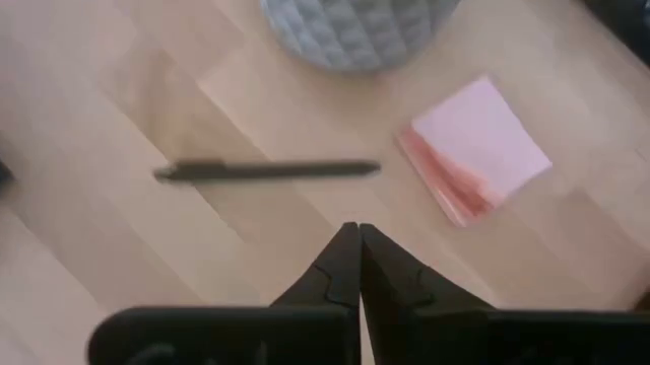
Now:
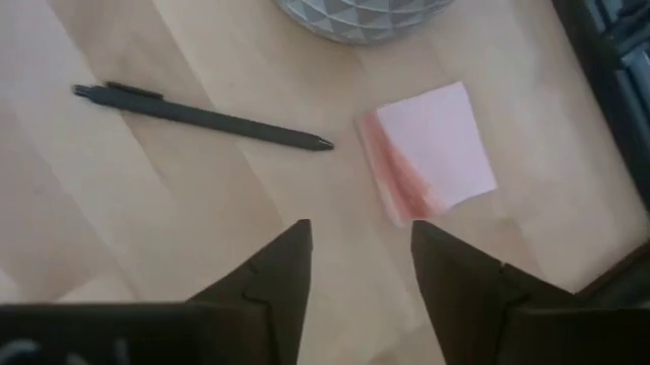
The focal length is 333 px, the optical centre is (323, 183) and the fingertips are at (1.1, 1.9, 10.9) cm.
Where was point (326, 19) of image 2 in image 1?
[347, 60]
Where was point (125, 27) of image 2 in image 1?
[181, 112]
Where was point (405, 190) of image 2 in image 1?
[460, 190]
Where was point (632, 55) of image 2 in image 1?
out of view
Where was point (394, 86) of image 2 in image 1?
[423, 97]
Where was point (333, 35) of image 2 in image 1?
[356, 71]
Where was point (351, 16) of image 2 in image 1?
[368, 49]
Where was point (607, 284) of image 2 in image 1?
out of view
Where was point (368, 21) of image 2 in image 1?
[383, 49]
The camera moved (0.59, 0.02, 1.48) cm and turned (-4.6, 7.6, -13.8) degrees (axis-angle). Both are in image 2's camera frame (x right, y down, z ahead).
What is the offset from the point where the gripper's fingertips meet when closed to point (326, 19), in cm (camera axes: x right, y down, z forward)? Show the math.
Match in image 1: (347, 60)
Lens distortion: small, but there's too little parallax to triangulate reliably
Depth ≈ 19.1 cm
Right of the camera = (x - centre x) * depth / focal length = (326 - 323) * 19.1 / 333 = 0.2 cm
Down from the camera = (y - centre y) * depth / focal length = (19 - 183) * 19.1 / 333 = -9.4 cm
Offset = (right, down, depth) - fingertips = (0.2, -9.4, 19.1) - (1.1, 1.9, 10.9) = (-0.9, -11.3, 8.2) cm
Between the fingers? no
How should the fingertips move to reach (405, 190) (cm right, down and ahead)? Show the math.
Match in image 1: (460, 190)
Lens distortion: small
With the camera's turn undone = (460, 190) rotated by (4.6, -7.6, 13.8) degrees = (409, 190)
Shift in x = 409 - 405 = 4 px, too small to triangulate
Depth ≈ 21.2 cm
Right of the camera = (x - centre x) * depth / focal length = (405 - 323) * 21.2 / 333 = 5.2 cm
Down from the camera = (y - centre y) * depth / focal length = (190 - 183) * 21.2 / 333 = 0.4 cm
Offset = (right, down, depth) - fingertips = (5.2, 0.4, 21.2) - (1.1, 1.9, 10.9) = (4.1, -1.5, 10.3) cm
Between the fingers? no
